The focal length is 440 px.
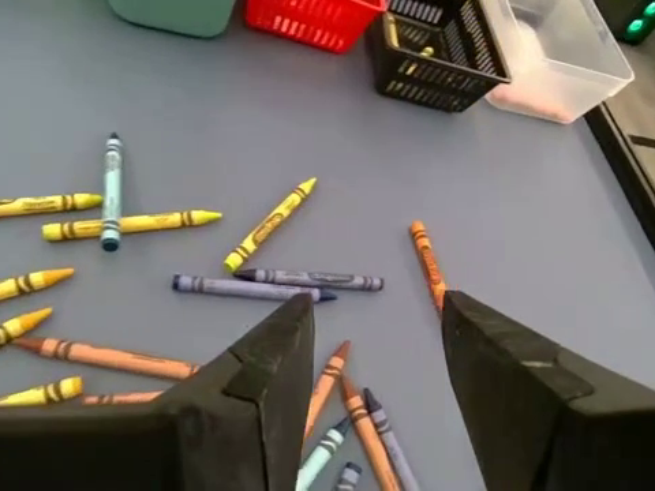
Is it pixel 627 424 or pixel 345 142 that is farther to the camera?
pixel 345 142

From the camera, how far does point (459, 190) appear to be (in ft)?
1.155

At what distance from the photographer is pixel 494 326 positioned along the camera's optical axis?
0.083 meters

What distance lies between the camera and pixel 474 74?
0.347 metres

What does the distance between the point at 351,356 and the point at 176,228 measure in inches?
4.92

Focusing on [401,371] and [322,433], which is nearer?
[322,433]

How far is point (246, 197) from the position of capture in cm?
28.6

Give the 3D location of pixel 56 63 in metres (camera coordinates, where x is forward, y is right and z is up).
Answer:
(0.292, -0.178, 0.120)

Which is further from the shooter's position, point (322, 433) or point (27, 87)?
point (27, 87)

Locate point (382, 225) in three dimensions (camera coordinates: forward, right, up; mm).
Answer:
(309, 39, 14)

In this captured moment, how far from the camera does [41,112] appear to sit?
0.271 m

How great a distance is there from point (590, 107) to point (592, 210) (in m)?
0.113

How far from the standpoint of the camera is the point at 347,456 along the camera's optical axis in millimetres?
225

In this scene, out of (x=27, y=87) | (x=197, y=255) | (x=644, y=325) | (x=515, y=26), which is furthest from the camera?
(x=515, y=26)

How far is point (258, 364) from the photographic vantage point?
70mm

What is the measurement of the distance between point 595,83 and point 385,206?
250 millimetres

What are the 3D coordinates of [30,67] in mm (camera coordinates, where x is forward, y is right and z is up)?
(285, -190, 114)

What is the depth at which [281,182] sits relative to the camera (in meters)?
0.301

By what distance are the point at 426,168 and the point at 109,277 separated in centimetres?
24.0

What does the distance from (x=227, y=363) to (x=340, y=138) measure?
0.289 metres

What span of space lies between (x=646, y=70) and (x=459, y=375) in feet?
11.394

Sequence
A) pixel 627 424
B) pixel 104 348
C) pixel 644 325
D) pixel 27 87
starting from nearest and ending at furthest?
pixel 627 424, pixel 104 348, pixel 27 87, pixel 644 325

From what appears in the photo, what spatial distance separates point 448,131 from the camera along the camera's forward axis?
0.386m
